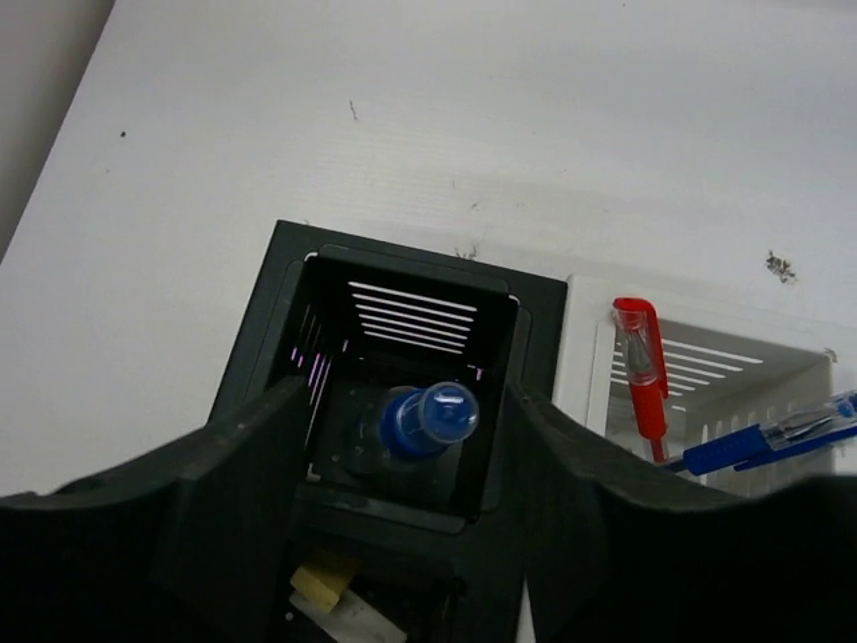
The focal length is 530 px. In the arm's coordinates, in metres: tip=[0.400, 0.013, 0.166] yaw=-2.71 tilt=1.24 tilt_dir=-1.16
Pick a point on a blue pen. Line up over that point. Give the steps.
Blue pen: pixel (808, 429)
Spot straight below the gripper: (403, 455)
Offset right in the picture ≈ 0.130 m
Offset up in the picture ≈ -0.008 m (measured in the arm's xy plane; from this camera angle, the point appears above the landing spot)
Picture right, in the arm's axes = (cos(yaw), sin(yaw)) = (cos(-2.71), sin(-2.71)) = (-0.908, -0.418)
Picture up, in the arm's axes = (-sin(yaw), cos(yaw)) = (0.418, -0.908)
Move = offset right × picture right + offset up × picture up = 0.130 × (-0.908, -0.418) + (-0.008) × (0.418, -0.908) = (-0.121, -0.047) m
New position = tip + move = (0.400, 0.013) + (-0.121, -0.047) = (0.279, -0.034) m
Distance to move = √((-0.121)² + (-0.047)²) = 0.130 m
Lined up before moving (within 0.02 m)? 0.130 ≥ 0.02, so no
